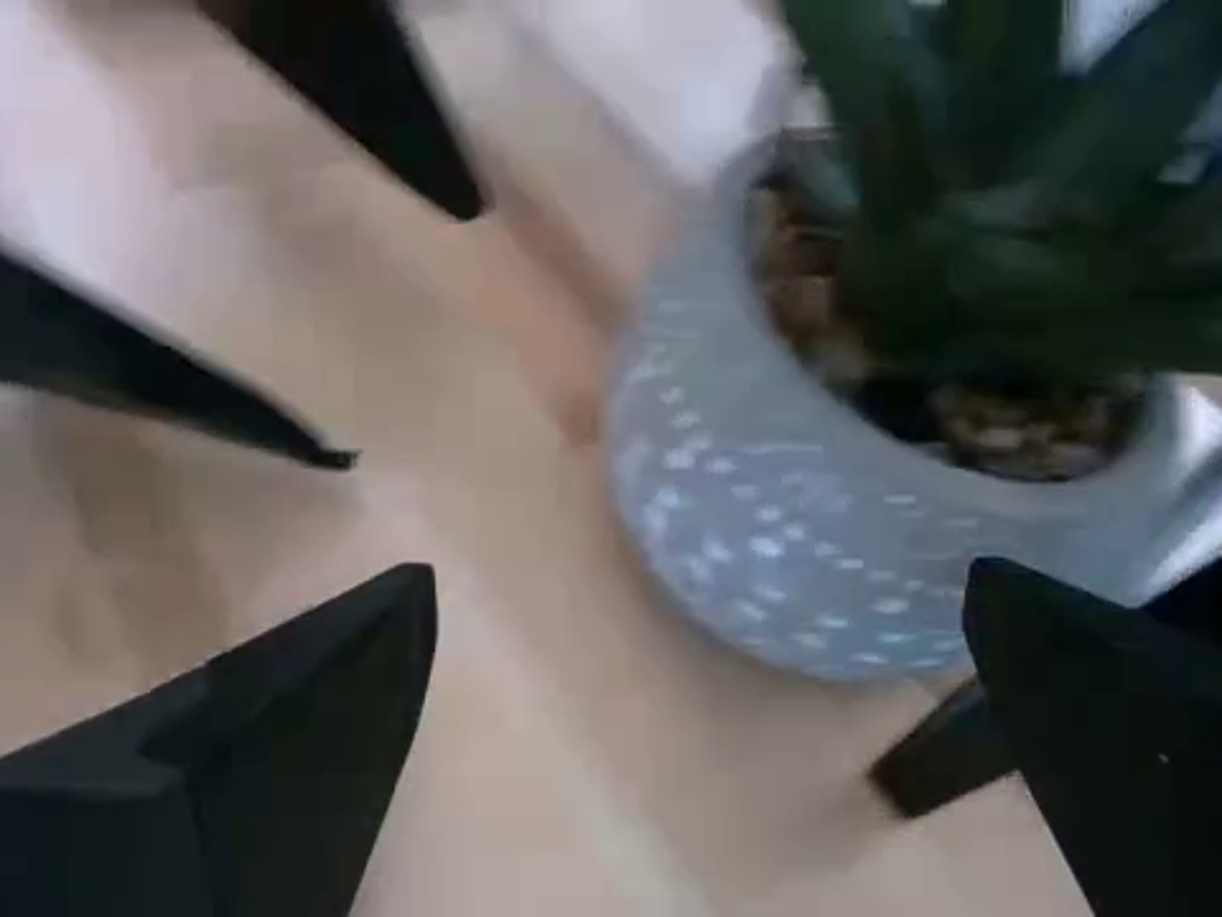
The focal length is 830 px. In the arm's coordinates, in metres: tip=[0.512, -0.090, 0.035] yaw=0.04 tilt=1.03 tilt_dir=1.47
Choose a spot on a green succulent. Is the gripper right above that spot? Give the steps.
Green succulent: at (1042, 263)
Going straight down, the gripper lands at: (633, 724)
Gap right in the image ≈ 0.036 m
Gap up in the image ≈ 0.037 m
Image right, in the arm's axes = (cos(yaw), sin(yaw)) = (cos(0.04), sin(0.04)) = (0.999, 0.040)
Image up, in the arm's axes = (-sin(yaw), cos(yaw)) = (-0.040, 0.999)
Move = gap right × image right + gap up × image up = 0.036 × (0.999, 0.040) + 0.037 × (-0.040, 0.999) = (0.034, 0.038) m
Goal = tip + move = (0.512, -0.090) + (0.034, 0.038) = (0.546, -0.052) m
Length of the move = √(0.034² + 0.038²) = 0.051 m
Lined up (within 0.02 m)? 0.051 ≥ 0.02, so no
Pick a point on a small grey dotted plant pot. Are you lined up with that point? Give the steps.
Small grey dotted plant pot: at (810, 531)
Going straight down, the gripper lands at: (633, 724)
Gap right in the image ≈ 0.016 m
Gap up in the image ≈ 0.013 m
Image right, in the arm's axes = (cos(yaw), sin(yaw)) = (cos(0.04), sin(0.04)) = (0.999, 0.040)
Image up, in the arm's axes = (-sin(yaw), cos(yaw)) = (-0.040, 0.999)
Move = gap right × image right + gap up × image up = 0.016 × (0.999, 0.040) + 0.013 × (-0.040, 0.999) = (0.015, 0.014) m
Goal = tip + move = (0.512, -0.090) + (0.015, 0.014) = (0.527, -0.076) m
Length of the move = √(0.015² + 0.014²) = 0.021 m
Lined up (within 0.02 m)? 0.021 ≥ 0.02, so no
